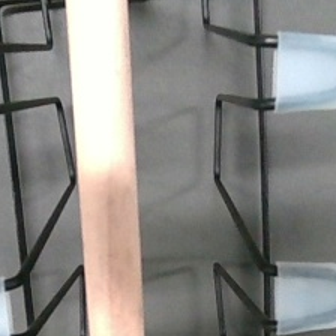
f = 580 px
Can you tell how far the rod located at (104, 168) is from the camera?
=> 13.1 cm
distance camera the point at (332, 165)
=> 31.0 cm
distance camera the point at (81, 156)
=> 13.4 cm
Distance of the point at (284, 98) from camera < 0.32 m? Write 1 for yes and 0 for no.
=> 1
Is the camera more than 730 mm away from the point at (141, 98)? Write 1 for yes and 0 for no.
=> 0
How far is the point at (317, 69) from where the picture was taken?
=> 15.5 cm
